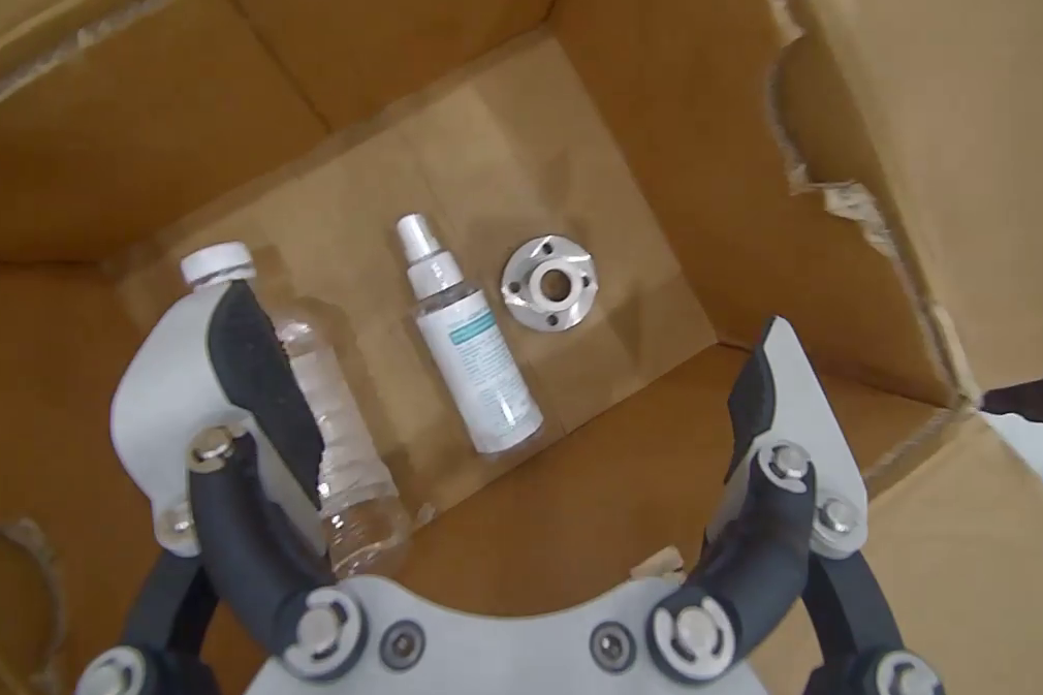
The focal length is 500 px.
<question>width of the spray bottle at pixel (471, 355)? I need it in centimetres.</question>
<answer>3.8 cm.</answer>
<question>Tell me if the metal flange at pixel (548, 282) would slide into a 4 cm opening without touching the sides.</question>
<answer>No.</answer>
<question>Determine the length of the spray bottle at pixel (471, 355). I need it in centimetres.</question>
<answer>13.4 cm.</answer>
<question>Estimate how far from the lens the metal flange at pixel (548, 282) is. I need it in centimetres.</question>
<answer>28.8 cm.</answer>
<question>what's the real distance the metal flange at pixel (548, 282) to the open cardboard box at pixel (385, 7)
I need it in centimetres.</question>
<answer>16.1 cm.</answer>
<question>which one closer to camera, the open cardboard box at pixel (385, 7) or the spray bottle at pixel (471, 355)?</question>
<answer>The open cardboard box.</answer>
